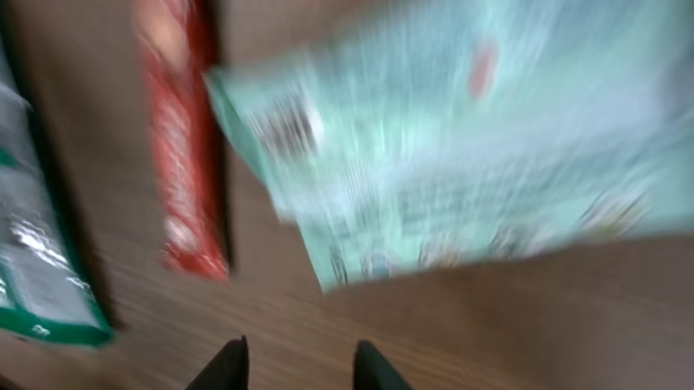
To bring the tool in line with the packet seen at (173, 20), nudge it left.
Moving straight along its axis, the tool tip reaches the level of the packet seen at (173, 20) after 80 millimeters.
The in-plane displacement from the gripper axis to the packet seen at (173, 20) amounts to 45 millimeters to the left and 75 millimeters up.
